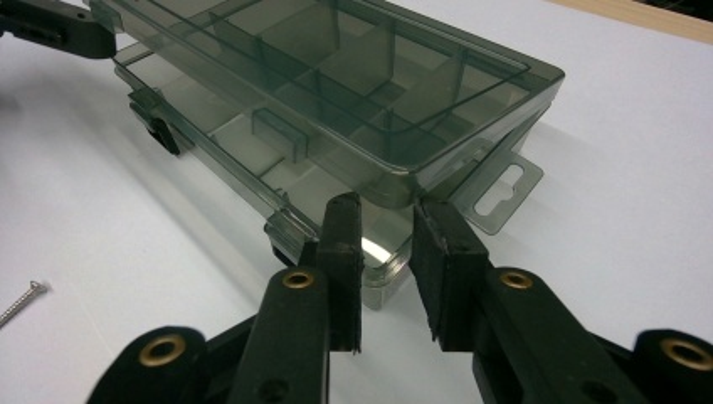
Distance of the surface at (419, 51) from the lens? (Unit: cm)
21.1 centimetres
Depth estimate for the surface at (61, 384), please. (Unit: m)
0.139 metres
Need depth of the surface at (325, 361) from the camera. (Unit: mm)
53 millimetres
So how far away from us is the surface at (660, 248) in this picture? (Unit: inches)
6.4 inches
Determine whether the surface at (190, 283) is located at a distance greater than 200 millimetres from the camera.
no
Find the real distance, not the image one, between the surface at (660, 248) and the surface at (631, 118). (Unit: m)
0.089 metres
